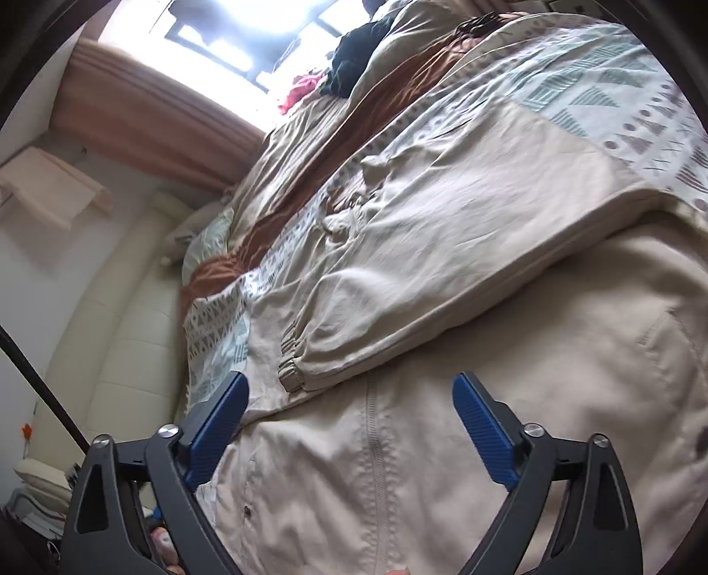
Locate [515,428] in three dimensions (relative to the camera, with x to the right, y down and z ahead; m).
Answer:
(0.056, 0.042, 0.073)

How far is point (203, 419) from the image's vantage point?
76mm

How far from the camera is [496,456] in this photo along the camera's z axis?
0.239ft

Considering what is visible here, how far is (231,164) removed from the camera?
115.4 centimetres

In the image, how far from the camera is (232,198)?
1223 millimetres

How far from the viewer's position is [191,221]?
1.248 m

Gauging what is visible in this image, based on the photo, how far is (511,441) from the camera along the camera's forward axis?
2.69 inches

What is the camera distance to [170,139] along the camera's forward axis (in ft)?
3.210

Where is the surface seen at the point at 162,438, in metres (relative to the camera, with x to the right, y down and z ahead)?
(-0.056, 0.042, 0.063)

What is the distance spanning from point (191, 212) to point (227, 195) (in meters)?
0.229

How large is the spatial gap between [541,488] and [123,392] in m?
1.175

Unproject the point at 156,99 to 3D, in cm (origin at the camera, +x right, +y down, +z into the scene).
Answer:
(-92.1, -97.2, 82.5)

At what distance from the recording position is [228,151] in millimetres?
1111

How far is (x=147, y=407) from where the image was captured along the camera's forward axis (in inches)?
30.57

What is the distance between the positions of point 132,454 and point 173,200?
1524 mm
